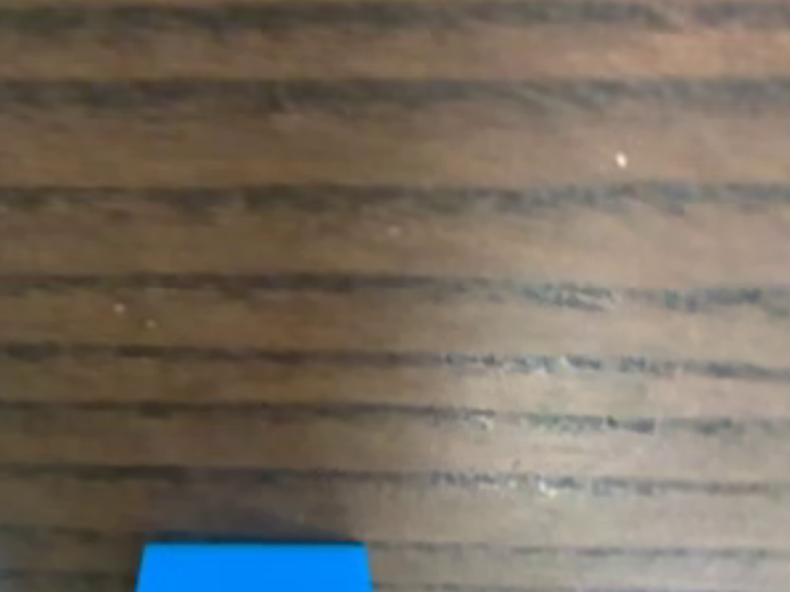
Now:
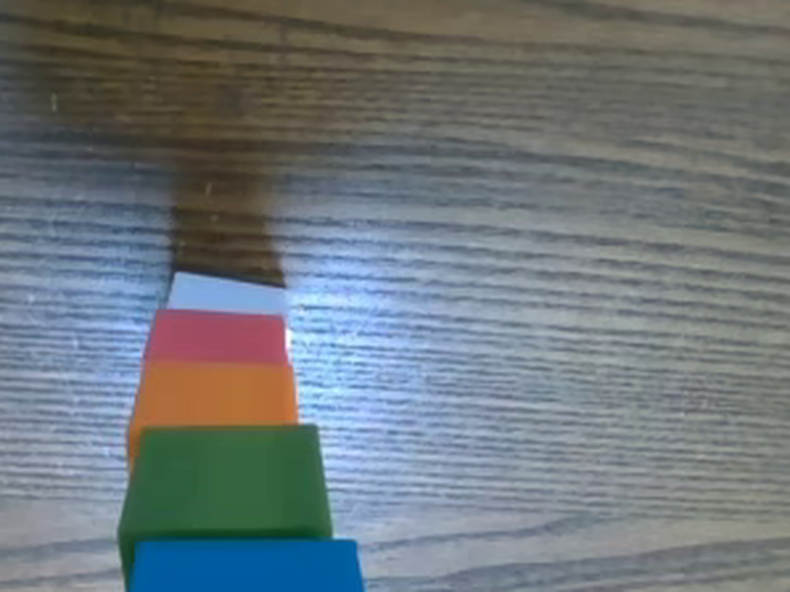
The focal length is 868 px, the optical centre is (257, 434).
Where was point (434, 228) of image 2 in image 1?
out of view
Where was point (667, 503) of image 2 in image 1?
out of view
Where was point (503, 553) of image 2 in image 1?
out of view
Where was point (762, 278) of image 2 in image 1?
out of view
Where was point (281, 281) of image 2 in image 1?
out of view
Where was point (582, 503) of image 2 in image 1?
out of view
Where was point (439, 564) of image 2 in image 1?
out of view
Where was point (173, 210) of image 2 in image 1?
out of view
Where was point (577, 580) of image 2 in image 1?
out of view
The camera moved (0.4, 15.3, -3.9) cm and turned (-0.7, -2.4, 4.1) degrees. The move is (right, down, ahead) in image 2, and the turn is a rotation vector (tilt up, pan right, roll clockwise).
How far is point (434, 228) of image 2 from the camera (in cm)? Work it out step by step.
Same point in image 1: out of view, so can't triangulate
Estimated depth ≈ 18.9 cm
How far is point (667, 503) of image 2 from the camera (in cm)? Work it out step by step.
Same point in image 1: out of view, so can't triangulate
Estimated depth ≈ 22.2 cm
